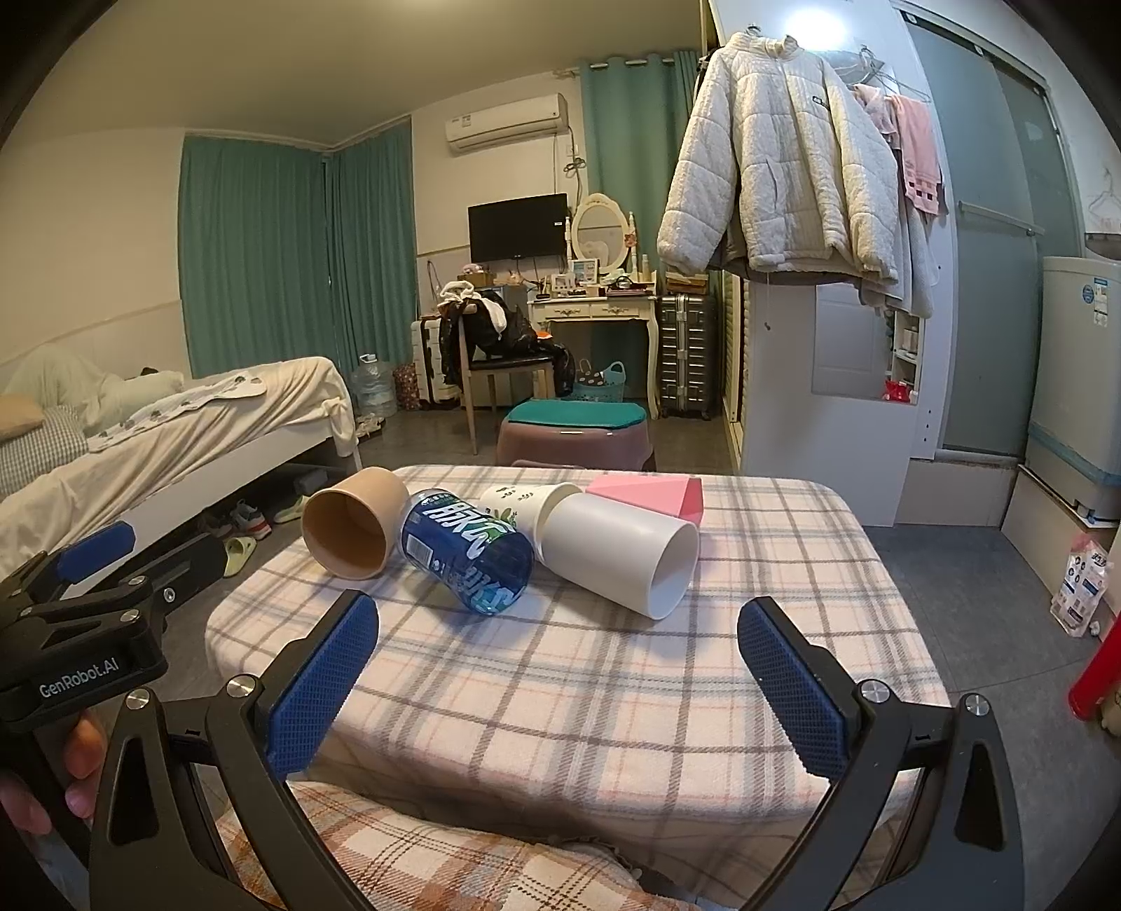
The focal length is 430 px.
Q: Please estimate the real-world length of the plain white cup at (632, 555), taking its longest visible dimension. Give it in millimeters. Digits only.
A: 116
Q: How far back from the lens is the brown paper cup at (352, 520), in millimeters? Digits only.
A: 410
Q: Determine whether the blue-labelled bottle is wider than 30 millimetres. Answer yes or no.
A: yes
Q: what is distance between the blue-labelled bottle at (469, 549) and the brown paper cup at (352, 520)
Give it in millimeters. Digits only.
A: 202
